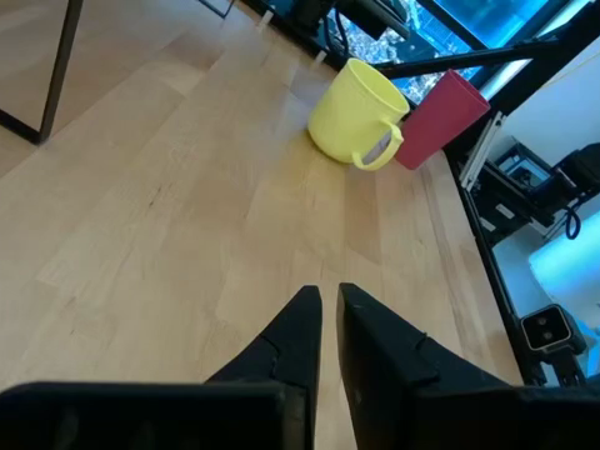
[request] Check: the spot at (x=169, y=240) nearer than 20 inches to camera? True or false?
[reply] true
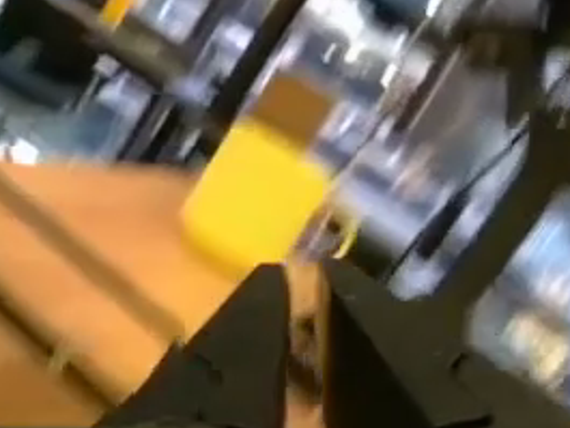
[request] Check: the spot at (x=52, y=54) nearer than 80 inches to camera? True or false?
[reply] false
